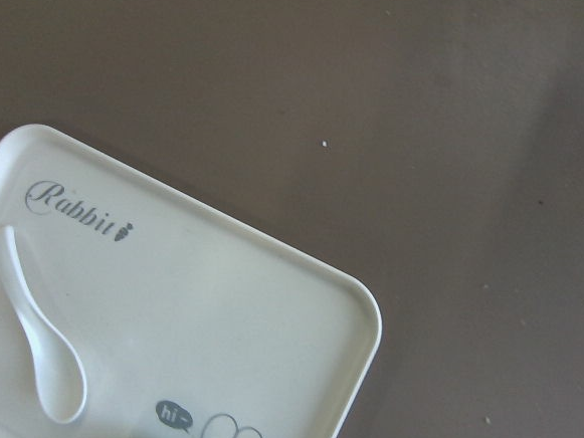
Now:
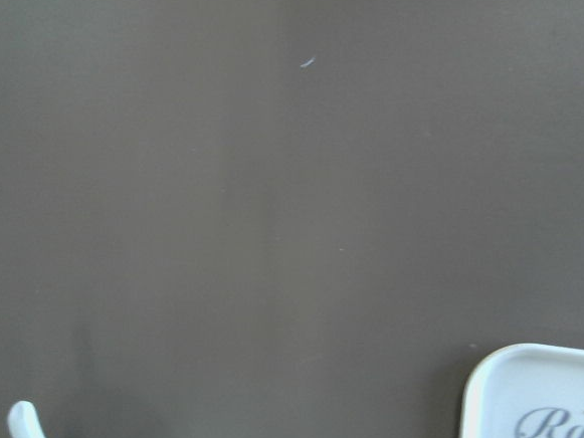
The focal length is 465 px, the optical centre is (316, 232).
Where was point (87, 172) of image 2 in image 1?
out of view
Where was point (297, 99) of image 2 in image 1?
out of view
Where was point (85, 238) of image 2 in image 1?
out of view
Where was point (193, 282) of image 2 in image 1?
out of view
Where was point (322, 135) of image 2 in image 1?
out of view
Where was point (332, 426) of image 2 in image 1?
out of view
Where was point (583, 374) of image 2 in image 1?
[84, 165]
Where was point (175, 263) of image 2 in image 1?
out of view
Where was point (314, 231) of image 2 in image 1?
out of view
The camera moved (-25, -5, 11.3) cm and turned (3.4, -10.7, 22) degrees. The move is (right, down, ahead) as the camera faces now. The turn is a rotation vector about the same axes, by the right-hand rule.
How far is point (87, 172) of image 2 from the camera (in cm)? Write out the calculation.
Match in image 1: out of view, so can't triangulate
Depth: about 35.6 cm
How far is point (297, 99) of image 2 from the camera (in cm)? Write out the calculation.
Match in image 1: out of view, so can't triangulate
Depth: about 30.8 cm
